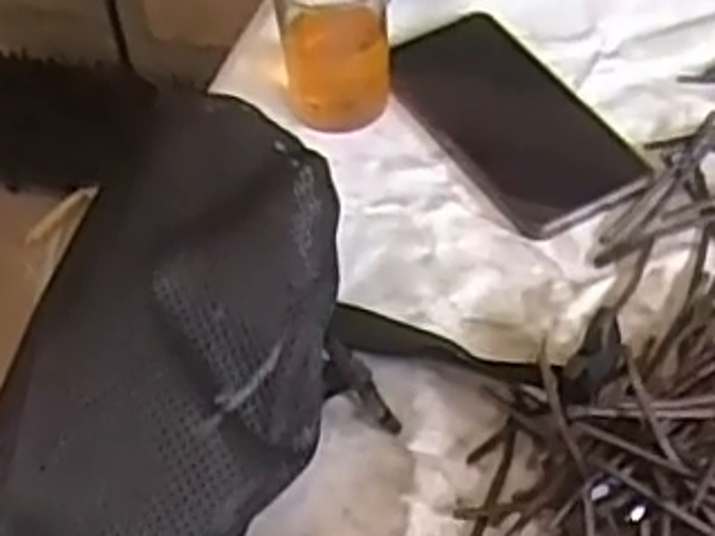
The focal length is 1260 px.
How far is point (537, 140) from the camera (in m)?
0.663
